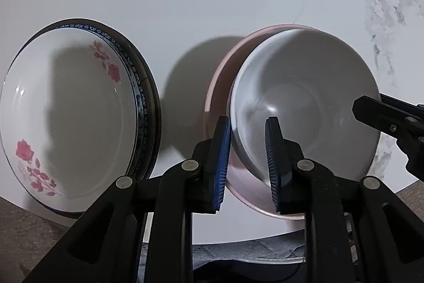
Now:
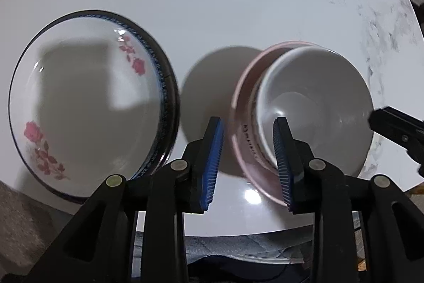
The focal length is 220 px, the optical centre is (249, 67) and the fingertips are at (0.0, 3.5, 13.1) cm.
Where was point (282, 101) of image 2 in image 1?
[275, 95]
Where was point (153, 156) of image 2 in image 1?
[137, 167]
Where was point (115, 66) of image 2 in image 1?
[91, 75]
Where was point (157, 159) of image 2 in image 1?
[141, 169]
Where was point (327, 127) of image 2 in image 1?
[330, 121]
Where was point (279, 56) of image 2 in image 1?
[260, 43]
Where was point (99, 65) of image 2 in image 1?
[79, 76]
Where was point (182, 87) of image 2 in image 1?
[164, 87]
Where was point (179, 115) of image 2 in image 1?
[161, 121]
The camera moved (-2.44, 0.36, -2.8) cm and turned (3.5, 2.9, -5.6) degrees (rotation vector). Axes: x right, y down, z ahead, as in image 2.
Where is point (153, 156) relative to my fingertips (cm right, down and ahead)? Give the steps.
Same point in image 1: (137, 167)
Lens distortion: too large to triangulate
Depth ≈ 16.4 cm
Right of the camera ≈ -8.2 cm
Down from the camera ≈ 7.6 cm
Offset = (right, down, depth) − fingertips = (-8.2, 7.6, 16.4) − (0.0, 3.5, 13.1) = (-8.2, 4.1, 3.3) cm
Would the fingertips close on that exact spot? no
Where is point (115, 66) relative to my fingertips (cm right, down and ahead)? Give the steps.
Same point in image 1: (91, 75)
Lens distortion: too large to triangulate
Depth ≈ 20.1 cm
Right of the camera ≈ -14.2 cm
Down from the camera ≈ -0.1 cm
Offset = (right, down, depth) − fingertips = (-14.2, -0.1, 20.1) − (0.0, 3.5, 13.1) = (-14.2, -3.6, 7.0) cm
Would the fingertips close on that exact spot? no
